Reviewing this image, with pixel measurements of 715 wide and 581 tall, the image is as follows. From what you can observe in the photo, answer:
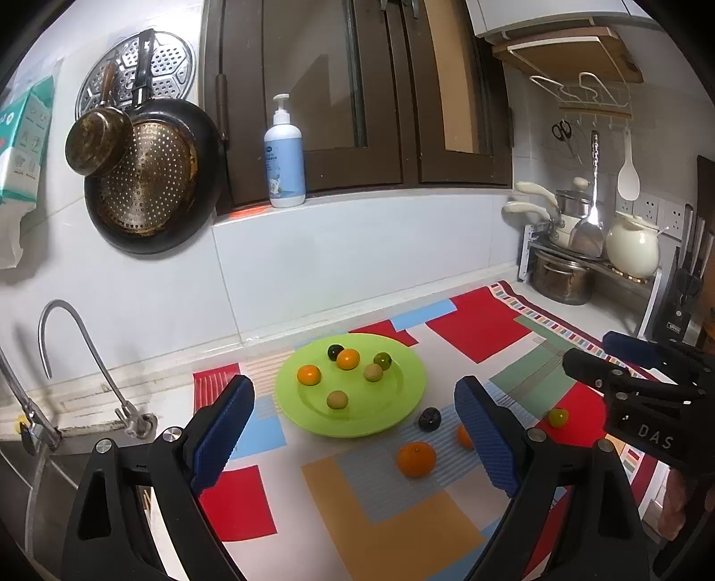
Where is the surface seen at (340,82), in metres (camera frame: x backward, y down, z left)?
(-0.400, -0.423, 0.027)

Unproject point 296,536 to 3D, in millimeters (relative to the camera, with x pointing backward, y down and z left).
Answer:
(-193, 229, 56)

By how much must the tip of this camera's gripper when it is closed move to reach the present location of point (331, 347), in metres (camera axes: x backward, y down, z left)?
(-0.307, 0.037, 0.036)

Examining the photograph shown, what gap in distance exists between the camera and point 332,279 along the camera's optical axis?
1.542ft

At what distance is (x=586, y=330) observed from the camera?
1.435 feet

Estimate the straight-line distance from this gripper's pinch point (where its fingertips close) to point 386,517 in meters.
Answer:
0.199

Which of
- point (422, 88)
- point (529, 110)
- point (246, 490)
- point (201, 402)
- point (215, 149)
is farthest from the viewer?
point (529, 110)

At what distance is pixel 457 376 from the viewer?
38.9 cm

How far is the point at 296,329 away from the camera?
47.2 centimetres

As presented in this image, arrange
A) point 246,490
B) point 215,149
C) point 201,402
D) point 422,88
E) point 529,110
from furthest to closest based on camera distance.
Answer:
point 529,110 → point 422,88 → point 201,402 → point 215,149 → point 246,490

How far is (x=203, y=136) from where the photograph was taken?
265 mm

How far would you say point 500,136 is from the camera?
57.3 centimetres

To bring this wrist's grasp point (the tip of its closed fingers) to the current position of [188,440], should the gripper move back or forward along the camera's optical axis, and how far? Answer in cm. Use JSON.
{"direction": "back", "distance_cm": 6.5}

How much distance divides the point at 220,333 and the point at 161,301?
0.115m

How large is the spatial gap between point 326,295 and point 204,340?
0.228m

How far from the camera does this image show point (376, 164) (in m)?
0.484

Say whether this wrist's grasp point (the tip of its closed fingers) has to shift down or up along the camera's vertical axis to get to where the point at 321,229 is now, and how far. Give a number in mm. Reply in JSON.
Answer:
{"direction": "up", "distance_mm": 152}

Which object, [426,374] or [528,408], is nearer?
[528,408]

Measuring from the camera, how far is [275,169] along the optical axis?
14.43 inches

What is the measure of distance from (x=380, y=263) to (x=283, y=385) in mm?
272

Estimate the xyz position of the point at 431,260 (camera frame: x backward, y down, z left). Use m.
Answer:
(-0.544, -0.088, -0.157)

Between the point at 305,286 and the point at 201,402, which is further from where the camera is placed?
the point at 305,286

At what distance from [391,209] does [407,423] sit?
1.137 feet

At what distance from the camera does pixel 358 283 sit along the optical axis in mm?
494

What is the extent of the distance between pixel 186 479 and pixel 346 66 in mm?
609

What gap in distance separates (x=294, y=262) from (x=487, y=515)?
0.434 metres

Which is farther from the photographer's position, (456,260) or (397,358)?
(456,260)
